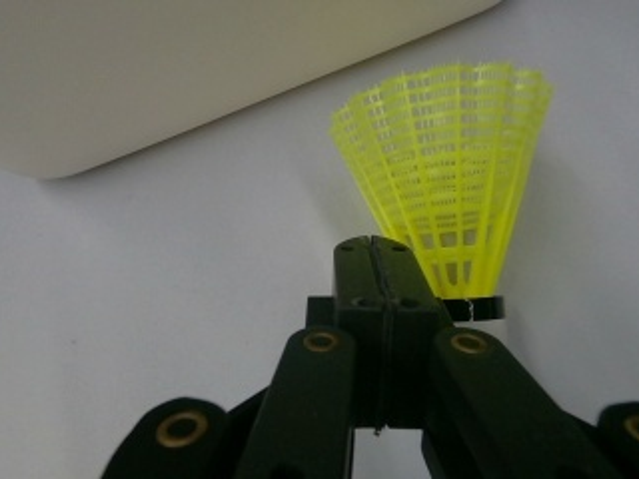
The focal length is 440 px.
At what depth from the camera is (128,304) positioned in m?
0.16

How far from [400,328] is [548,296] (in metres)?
0.09

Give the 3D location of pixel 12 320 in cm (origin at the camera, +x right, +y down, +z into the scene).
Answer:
(-11.4, 3.0, 16.2)

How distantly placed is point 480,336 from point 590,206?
0.11 meters

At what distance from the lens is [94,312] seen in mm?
159

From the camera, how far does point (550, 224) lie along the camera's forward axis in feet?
0.49

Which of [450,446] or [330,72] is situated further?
[330,72]

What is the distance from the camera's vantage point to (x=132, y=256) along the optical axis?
6.54 inches

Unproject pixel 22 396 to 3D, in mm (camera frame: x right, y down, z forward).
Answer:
(-102, 54, 150)

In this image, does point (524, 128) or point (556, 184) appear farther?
point (556, 184)

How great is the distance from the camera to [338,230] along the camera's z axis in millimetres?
158

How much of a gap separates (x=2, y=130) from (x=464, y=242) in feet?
0.49

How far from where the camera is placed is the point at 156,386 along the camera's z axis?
0.14 meters

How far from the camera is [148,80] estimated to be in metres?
0.14

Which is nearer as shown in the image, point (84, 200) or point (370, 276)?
point (370, 276)

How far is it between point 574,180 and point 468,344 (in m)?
0.11

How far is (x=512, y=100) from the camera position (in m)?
0.10

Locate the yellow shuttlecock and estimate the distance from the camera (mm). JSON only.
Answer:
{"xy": [444, 170], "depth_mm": 98}
